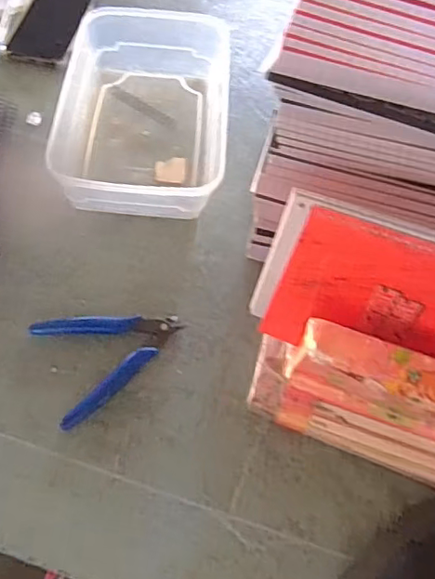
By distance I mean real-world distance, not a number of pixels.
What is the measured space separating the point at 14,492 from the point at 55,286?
6.33 inches

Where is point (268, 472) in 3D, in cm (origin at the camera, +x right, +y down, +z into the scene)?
(3.4, 13.0, 44.7)

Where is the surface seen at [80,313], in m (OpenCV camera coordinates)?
(-0.121, 0.018, 0.481)

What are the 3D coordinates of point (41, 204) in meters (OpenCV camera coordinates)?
(-0.170, -0.082, 0.507)

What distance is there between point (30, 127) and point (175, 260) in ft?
0.714

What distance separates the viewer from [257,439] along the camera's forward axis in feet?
1.493

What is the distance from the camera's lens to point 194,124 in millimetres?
570

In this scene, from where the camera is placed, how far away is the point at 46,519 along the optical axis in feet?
1.356

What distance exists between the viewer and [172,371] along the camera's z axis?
1.531 ft

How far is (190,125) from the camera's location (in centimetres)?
56.8

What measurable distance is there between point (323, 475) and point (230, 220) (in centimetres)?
22.4

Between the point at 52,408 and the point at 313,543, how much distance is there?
0.211m

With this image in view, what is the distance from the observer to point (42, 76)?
23.21 inches

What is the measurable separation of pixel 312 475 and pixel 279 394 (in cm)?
6.2

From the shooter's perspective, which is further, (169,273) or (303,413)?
(169,273)

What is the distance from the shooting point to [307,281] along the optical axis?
14.98 inches

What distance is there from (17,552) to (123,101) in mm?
417

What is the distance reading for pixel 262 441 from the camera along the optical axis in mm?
455

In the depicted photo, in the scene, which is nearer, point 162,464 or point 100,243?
point 162,464

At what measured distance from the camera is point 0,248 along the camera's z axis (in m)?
0.486
